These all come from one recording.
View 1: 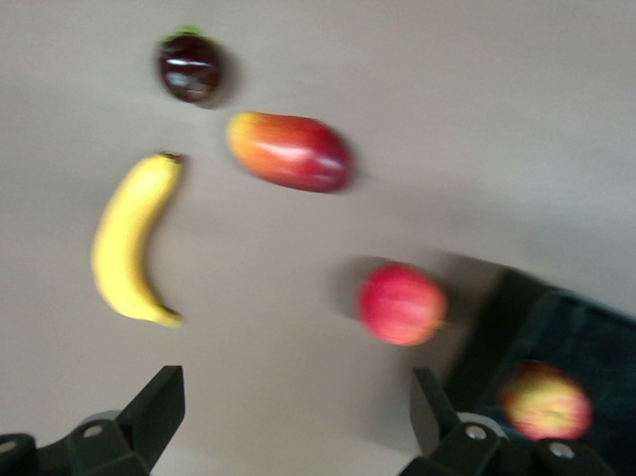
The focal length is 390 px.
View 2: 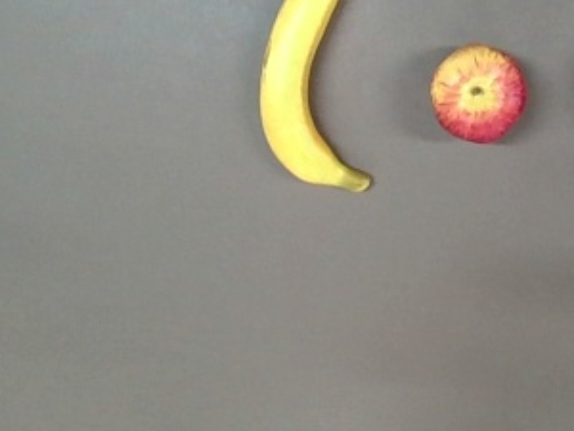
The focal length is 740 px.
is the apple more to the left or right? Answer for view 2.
right
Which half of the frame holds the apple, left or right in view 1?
right
